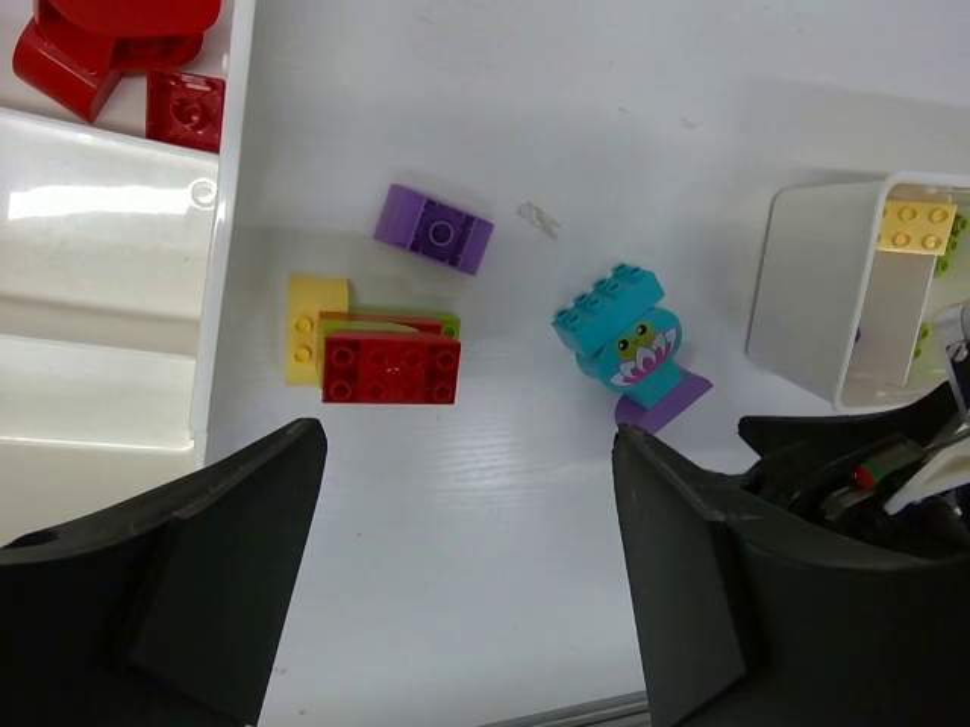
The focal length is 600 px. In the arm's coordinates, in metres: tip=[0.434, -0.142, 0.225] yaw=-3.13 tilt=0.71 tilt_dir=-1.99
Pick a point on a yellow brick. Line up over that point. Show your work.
Yellow brick: pixel (314, 296)
Spot straight below the gripper: (373, 333)
Error right in the picture: about -0.023 m
Error up in the picture: about 0.012 m
Picture right, in the arm's axes = (cos(yaw), sin(yaw)) = (cos(-3.13), sin(-3.13)) = (-1.000, -0.012)
Picture up, in the arm's axes = (-sin(yaw), cos(yaw)) = (0.012, -1.000)
Move = error right * picture right + error up * picture up = -0.023 * (-1.000, -0.012) + 0.012 * (0.012, -1.000) = (0.023, -0.012) m
Target = tip + move = (0.434, -0.142) + (0.023, -0.012) = (0.457, -0.154) m
Distance to move = sqrt(0.023^2 + (-0.012)^2) = 0.026 m
Lined up to begin with (within 0.02 m)? 0.026 >= 0.02, so no
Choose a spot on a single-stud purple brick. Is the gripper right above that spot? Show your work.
Single-stud purple brick: pixel (422, 226)
Spot straight below the gripper: (373, 333)
Error right in the picture: about 0.035 m
Error up in the picture: about 0.049 m
Picture right, in the arm's axes = (cos(yaw), sin(yaw)) = (cos(-3.13), sin(-3.13)) = (-1.000, -0.012)
Picture up, in the arm's axes = (-sin(yaw), cos(yaw)) = (0.012, -1.000)
Move = error right * picture right + error up * picture up = 0.035 * (-1.000, -0.012) + 0.049 * (0.012, -1.000) = (-0.034, -0.049) m
Target = tip + move = (0.434, -0.142) + (-0.034, -0.049) = (0.400, -0.191) m
Distance to move = sqrt((-0.034)^2 + (-0.049)^2) = 0.060 m
Lined up (within 0.02 m)? 0.060 >= 0.02, so no
